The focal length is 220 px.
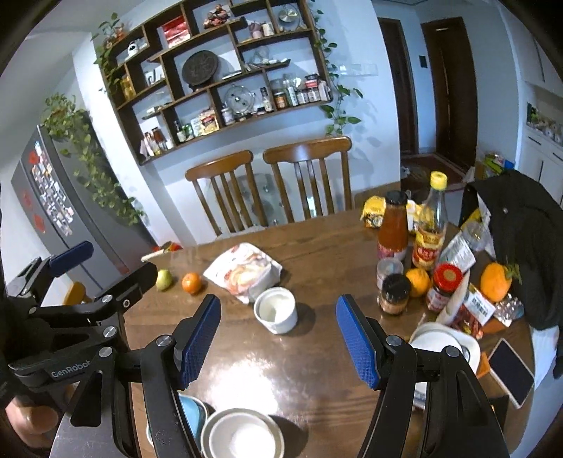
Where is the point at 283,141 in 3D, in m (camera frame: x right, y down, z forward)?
(0.027, -0.644, 1.294)

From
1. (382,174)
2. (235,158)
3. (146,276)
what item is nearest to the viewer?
(146,276)

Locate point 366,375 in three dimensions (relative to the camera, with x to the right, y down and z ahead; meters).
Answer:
(0.036, 0.055, 0.072)

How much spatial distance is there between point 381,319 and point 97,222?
1565 mm

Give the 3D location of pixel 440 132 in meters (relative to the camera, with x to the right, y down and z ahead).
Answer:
(2.454, -1.661, 2.323)

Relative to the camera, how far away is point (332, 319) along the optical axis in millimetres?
427

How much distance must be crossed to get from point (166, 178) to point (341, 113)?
4.273 feet

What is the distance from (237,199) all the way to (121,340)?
1297mm

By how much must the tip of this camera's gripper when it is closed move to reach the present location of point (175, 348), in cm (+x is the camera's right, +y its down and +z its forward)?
(-4.4, 0.7, -5.6)

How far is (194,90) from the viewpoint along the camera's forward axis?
0.957 meters

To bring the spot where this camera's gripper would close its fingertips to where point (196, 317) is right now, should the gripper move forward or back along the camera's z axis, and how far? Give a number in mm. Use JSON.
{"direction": "back", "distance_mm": 35}

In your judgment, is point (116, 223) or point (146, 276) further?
point (116, 223)

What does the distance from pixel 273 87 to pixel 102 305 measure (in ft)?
4.274

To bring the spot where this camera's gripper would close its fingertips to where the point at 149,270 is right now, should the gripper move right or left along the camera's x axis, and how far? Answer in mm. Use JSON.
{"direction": "left", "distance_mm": 89}

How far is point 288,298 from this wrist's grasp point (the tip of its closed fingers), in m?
0.318

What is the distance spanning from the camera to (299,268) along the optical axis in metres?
0.560

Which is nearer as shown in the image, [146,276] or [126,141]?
[146,276]

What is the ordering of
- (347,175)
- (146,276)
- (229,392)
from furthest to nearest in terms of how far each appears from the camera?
(347,175) → (229,392) → (146,276)

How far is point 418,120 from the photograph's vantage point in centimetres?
230.7

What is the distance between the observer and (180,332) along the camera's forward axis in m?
0.083

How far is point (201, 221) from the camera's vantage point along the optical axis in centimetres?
167.9

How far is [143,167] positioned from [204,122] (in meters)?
0.558

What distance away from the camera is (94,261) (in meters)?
1.119

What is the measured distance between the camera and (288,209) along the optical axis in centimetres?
117.8

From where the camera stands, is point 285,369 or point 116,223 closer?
point 285,369

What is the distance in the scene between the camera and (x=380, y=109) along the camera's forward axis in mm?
1119

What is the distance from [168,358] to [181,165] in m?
1.562
